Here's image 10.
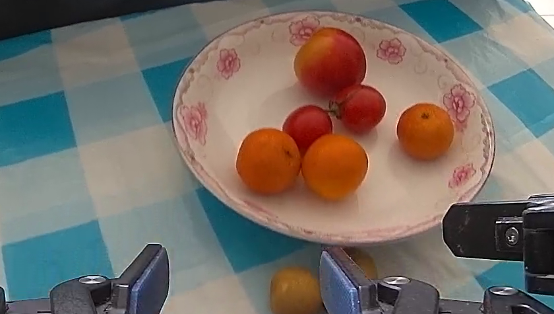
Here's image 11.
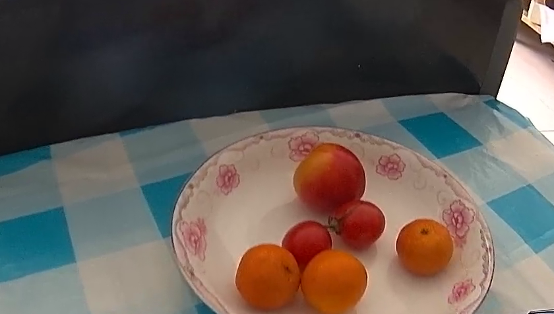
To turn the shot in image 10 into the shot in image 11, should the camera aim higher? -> yes
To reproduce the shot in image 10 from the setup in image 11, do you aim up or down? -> down
